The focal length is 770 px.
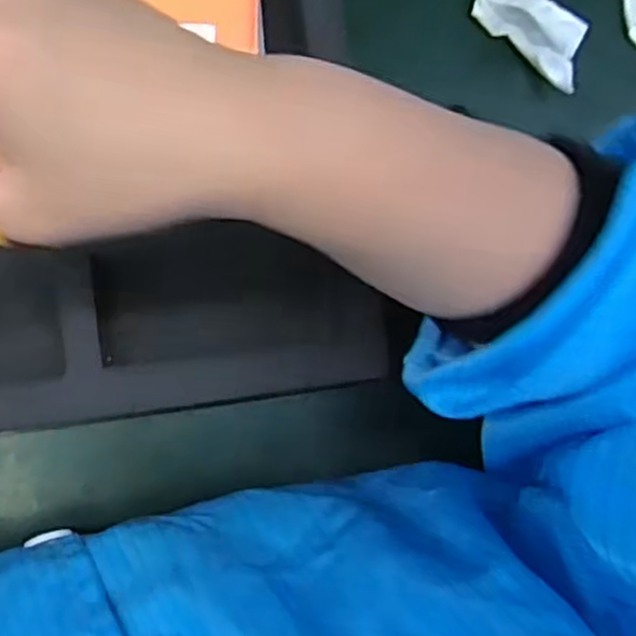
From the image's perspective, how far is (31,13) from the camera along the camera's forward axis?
17.1cm

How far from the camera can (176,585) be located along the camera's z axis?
252 millimetres

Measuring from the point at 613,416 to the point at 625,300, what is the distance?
0.035 metres

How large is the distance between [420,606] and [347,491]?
3.33 inches

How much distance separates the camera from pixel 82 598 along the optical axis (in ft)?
0.839

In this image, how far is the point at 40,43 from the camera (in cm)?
17.0

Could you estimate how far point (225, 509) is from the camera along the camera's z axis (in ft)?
0.965

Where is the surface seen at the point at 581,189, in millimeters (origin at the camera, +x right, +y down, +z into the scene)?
(78, -38, 238)

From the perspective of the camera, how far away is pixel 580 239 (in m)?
0.231

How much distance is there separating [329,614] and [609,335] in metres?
0.119

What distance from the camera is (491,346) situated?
0.246 meters

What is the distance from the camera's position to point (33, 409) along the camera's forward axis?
0.304 meters

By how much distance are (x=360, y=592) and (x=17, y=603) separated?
0.118 metres

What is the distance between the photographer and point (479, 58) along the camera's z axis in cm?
38.7

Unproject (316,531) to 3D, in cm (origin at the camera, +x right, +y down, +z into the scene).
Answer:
(-0.1, 7.8, 27.6)

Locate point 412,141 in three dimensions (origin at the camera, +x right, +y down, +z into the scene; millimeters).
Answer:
(27, -52, 233)
